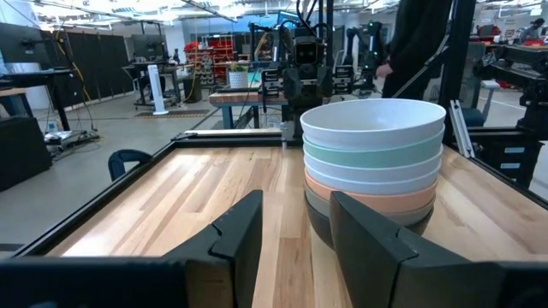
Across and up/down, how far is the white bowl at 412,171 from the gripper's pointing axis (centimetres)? right by 11.3, down by 4.3
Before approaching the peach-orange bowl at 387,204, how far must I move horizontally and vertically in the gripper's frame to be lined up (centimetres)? right by 9.2, down by 7.3
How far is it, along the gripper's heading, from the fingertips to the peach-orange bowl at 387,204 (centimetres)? 12.8
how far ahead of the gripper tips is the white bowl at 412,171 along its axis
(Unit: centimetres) 13.5
